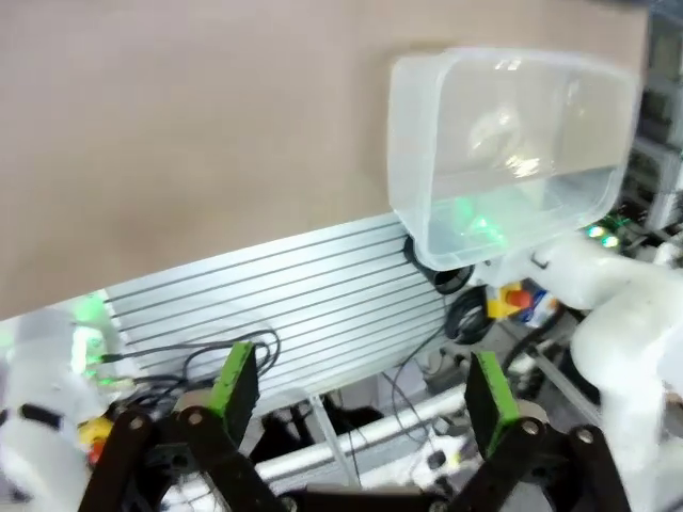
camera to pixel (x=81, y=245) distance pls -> around 303 mm
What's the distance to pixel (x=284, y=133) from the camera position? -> around 335 mm
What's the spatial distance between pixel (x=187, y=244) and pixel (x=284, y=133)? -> around 142 mm
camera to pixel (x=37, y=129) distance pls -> around 234 mm
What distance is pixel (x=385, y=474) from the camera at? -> around 891 mm
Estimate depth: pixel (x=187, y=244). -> around 360 mm
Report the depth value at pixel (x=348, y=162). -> around 373 mm
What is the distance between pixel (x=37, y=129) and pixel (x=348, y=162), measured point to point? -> around 289 mm
